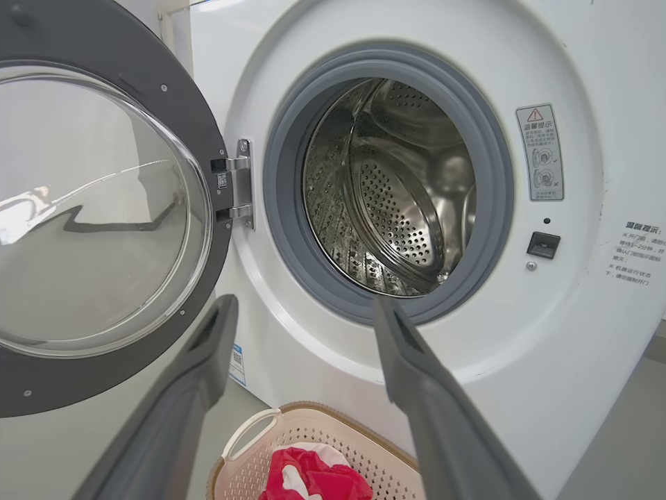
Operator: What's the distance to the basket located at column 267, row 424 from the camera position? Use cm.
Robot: Approximately 52.5 centimetres.
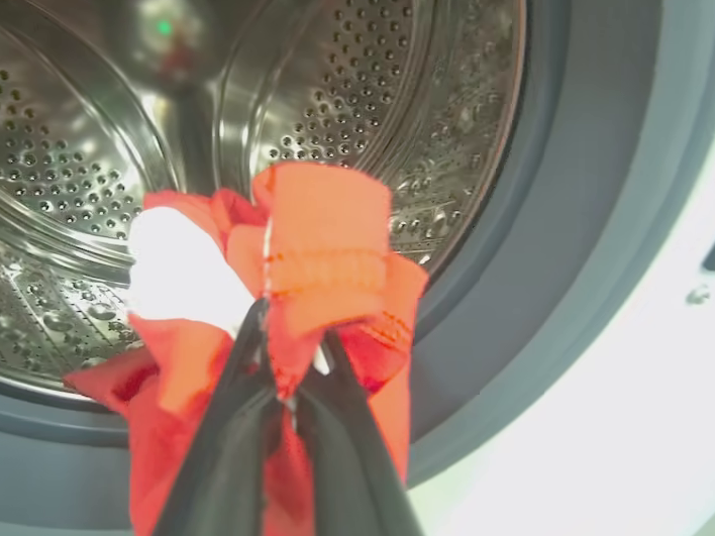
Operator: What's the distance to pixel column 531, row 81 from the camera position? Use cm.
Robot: Approximately 20.7 centimetres.
